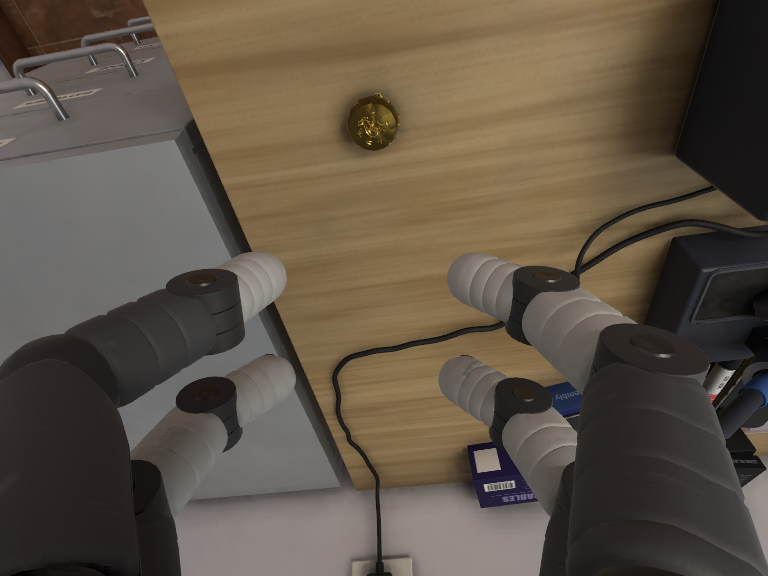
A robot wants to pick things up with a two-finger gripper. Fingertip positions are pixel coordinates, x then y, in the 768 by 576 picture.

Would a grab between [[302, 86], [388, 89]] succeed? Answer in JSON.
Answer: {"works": false, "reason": "slips"}

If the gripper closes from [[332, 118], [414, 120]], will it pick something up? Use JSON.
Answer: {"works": true}

